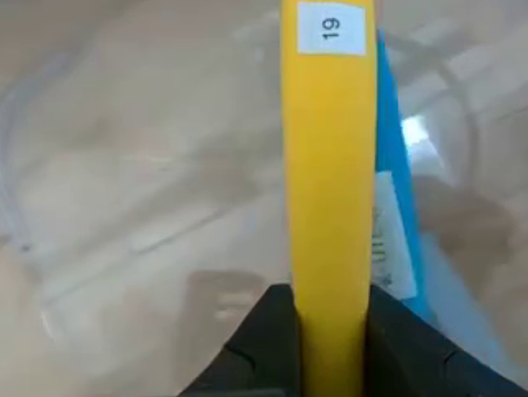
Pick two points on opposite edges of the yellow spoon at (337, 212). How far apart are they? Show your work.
True size ~ 1.3 cm
Edges: (288, 212), (370, 212)
Apparent size = 370 - 288 = 82 px
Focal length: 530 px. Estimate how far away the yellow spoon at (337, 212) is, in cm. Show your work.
Depth = focal length * true size / apparent size = 530 * 1.3 / 82 = 8.4 cm
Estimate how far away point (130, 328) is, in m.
0.134
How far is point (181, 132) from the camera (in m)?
0.132
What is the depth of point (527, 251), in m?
0.118
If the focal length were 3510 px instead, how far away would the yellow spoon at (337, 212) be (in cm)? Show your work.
Depth = focal length * true size / apparent size = 3510 * 1.3 / 82 = 55.6 cm
